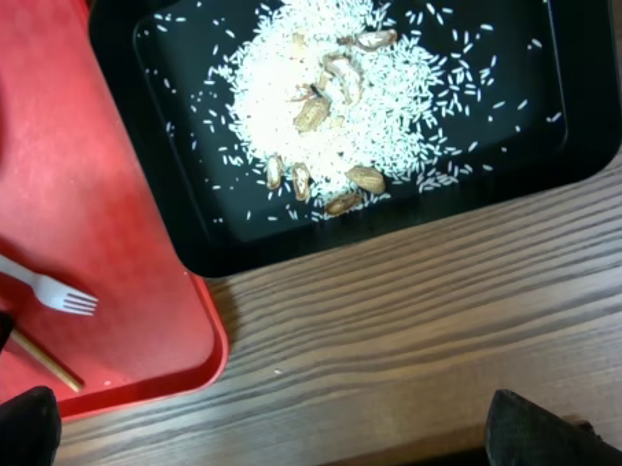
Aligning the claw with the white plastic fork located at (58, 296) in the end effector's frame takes 17.7 cm left and 11.7 cm down.
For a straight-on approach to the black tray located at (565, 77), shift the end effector 17.3 cm right and 5.3 cm up.
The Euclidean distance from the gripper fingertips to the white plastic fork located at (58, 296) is 32.1 cm.
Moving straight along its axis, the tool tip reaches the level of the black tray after 21.0 cm.
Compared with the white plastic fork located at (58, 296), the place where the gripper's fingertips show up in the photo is lower.
